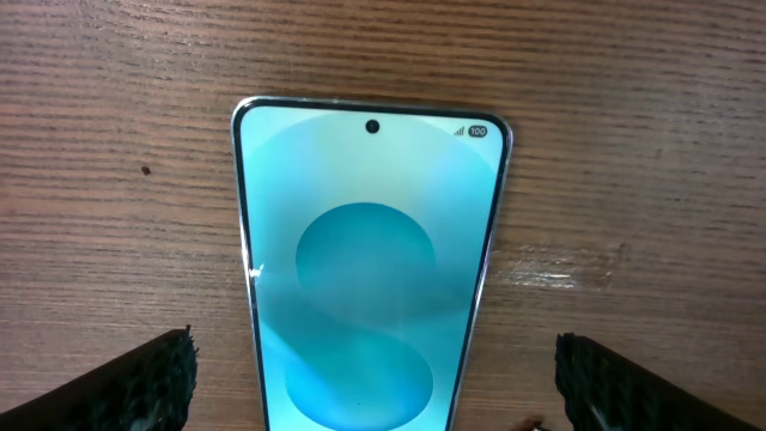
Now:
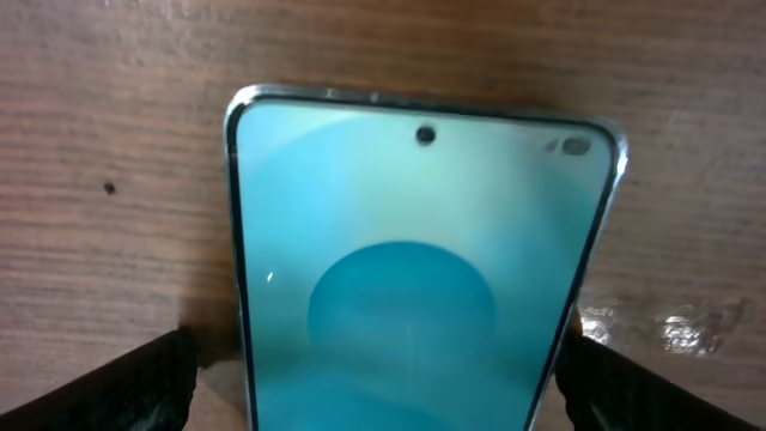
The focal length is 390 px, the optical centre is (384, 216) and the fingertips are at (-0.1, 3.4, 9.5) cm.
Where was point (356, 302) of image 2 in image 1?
[330, 249]
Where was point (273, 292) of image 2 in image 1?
[270, 246]
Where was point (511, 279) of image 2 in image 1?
[442, 228]
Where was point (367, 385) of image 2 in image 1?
[343, 314]
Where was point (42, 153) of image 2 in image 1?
[96, 146]
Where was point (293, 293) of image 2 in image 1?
[284, 246]
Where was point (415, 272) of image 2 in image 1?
[372, 225]
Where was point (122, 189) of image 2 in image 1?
[155, 171]
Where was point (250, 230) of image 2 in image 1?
[252, 200]
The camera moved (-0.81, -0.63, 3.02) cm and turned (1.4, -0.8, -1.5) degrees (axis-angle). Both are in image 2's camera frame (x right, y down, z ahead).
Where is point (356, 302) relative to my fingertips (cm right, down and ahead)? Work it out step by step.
In image 1: (330, 249)
Lens distortion: small
Without the rotation = (330, 249) rotated by (-1.4, 0.8, 1.5) degrees = (334, 257)
Parallax in y = 257 - 302 = -45 px
Pixels from centre = 257 - 216 = 41 px
Depth = (focal length * move down - pixels from centre * move ahead) / parallax = (390 * (-0.63) - 41 * 3.02) / (-45) = (-245.7 - 123.82) / (-45) = -369.52 / (-45) = 8.2 cm
Right of the camera = (x - centre x) * depth / focal length = (356 - 384) * 8.2 / 390 = -0.6 cm
Down from the camera = (y - centre y) * depth / focal length = (302 - 216) * 8.2 / 390 = 1.8 cm
Offset = (right, down, depth) - fingertips = (-0.6, 1.8, 8.2) - (-0.1, 3.4, 9.5) = (-0.5, -1.6, -1.3) cm
Between the fingers? no
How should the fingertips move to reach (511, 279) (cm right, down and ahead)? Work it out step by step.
In image 1: (442, 228)
Lens distortion: small
Without the rotation = (442, 228) rotated by (-1.4, 0.8, 1.5) degrees = (447, 239)
Parallax in x = 447 - 511 = -64 px
Pixels from centre = 447 - 384 = 63 px
Depth = (focal length * move right - pixels from centre * move ahead) / parallax = (390 * (-0.81) - 63 * 3.02) / (-64) = (-315.9 - 190.26) / (-64) = -506.16 / (-64) = 7.9 cm
Right of the camera = (x - centre x) * depth / focal length = (511 - 384) * 7.9 / 390 = 2.6 cm
Down from the camera = (y - centre y) * depth / focal length = (279 - 216) * 7.9 / 390 = 1.3 cm
Offset = (right, down, depth) - fingertips = (2.6, 1.3, 7.9) - (-0.1, 3.4, 9.5) = (2.7, -2.1, -1.6) cm
Between the fingers? no
